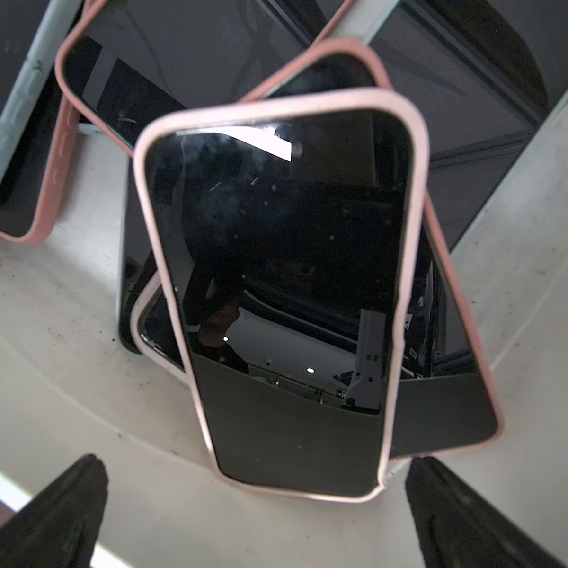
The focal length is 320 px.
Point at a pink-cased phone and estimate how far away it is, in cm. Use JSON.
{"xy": [368, 97], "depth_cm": 7.2}
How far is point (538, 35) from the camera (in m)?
0.12
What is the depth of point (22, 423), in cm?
12.4
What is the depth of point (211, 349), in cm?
11.5
